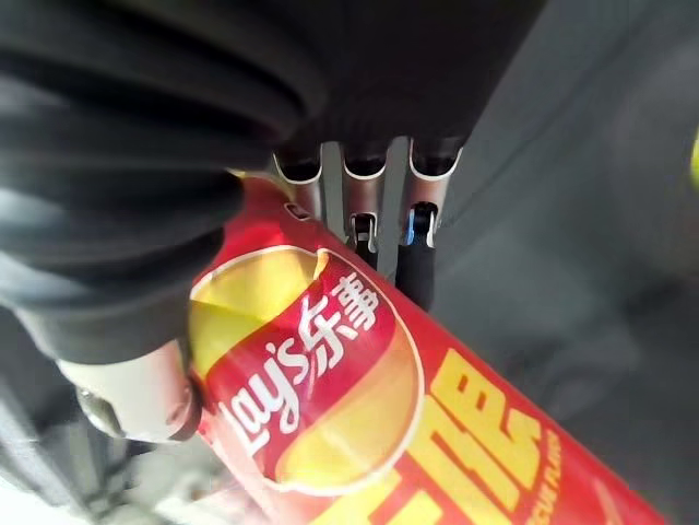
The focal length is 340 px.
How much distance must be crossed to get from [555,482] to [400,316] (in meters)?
0.05

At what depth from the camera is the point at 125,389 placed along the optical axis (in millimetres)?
73

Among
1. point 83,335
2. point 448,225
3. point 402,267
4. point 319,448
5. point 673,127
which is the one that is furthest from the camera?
point 448,225

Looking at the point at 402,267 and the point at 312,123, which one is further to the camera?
the point at 402,267

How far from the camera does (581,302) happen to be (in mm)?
337

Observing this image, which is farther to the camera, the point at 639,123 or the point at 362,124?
the point at 639,123

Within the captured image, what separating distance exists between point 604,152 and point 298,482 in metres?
0.32

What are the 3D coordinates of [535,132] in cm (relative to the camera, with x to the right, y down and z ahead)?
(16.4, -11.9, 27.7)

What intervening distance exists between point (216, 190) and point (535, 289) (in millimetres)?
365

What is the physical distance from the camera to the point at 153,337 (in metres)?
0.07

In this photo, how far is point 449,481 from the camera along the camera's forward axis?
0.254 feet

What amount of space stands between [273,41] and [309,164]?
73 mm

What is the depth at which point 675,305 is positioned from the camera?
30.5cm

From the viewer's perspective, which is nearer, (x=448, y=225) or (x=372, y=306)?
(x=372, y=306)

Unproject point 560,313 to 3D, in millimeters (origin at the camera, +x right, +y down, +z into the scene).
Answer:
(233, 34, 351)

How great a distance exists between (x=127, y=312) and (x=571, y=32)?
12.60 inches

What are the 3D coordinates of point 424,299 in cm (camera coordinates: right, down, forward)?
(3.8, 0.8, 14.3)

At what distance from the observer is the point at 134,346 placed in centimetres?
6.8

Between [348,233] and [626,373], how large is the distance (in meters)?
0.32

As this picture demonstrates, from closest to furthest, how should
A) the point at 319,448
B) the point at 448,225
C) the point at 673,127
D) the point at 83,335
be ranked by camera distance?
the point at 83,335
the point at 319,448
the point at 673,127
the point at 448,225

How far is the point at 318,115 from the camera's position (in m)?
0.07

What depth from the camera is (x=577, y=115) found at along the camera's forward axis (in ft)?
0.85

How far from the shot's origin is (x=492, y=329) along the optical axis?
1.284ft
